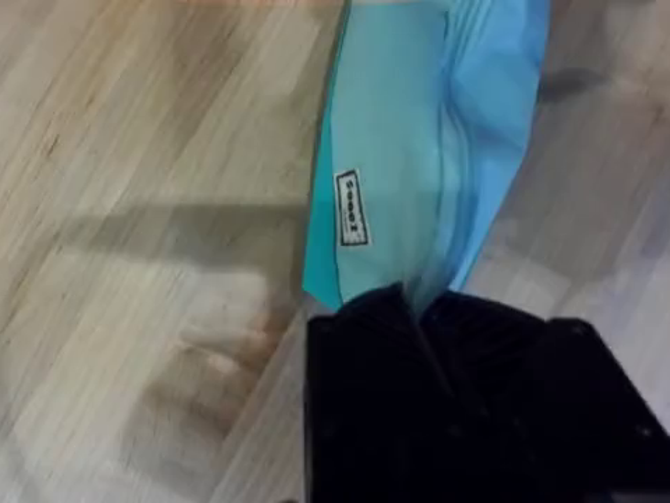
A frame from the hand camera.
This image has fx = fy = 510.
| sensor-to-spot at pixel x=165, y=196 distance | 0.250 meters |
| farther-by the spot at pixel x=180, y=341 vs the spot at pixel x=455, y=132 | 0.046 meters |
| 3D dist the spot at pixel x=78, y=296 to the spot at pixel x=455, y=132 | 0.189 meters |
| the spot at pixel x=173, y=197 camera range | 0.251 meters |
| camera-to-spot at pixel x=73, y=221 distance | 0.242 meters |
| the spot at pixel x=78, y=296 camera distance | 0.240 meters |
